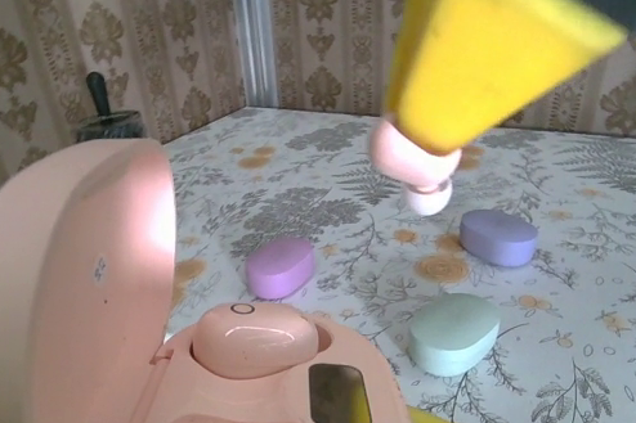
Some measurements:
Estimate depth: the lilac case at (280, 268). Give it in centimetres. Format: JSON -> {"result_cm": 36.1}
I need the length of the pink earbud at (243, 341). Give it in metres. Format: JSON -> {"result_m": 0.021}
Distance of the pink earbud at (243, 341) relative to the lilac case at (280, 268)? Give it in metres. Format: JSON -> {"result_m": 0.282}
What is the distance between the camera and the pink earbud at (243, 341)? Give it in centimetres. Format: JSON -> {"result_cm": 8.0}
